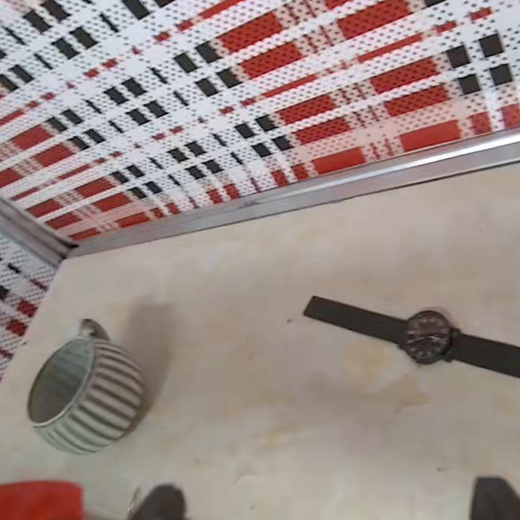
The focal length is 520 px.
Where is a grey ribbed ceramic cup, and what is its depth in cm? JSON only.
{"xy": [88, 385], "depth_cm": 48.1}
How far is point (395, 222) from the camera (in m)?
0.500
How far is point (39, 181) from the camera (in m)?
0.750
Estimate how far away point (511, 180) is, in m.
0.457
